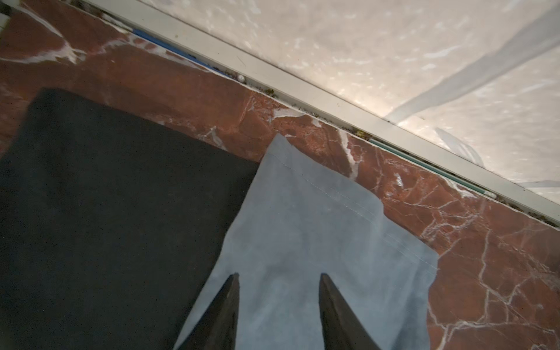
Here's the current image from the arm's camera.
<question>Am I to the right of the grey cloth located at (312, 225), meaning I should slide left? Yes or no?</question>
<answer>no</answer>
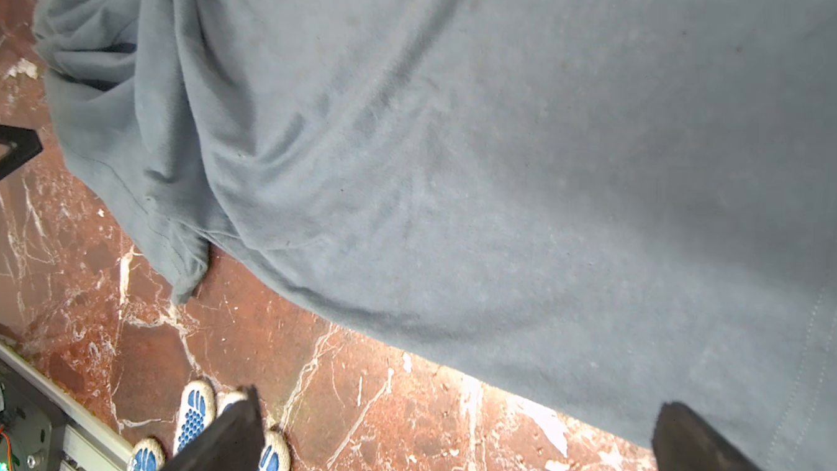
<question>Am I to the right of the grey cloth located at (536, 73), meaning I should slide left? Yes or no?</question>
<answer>no</answer>
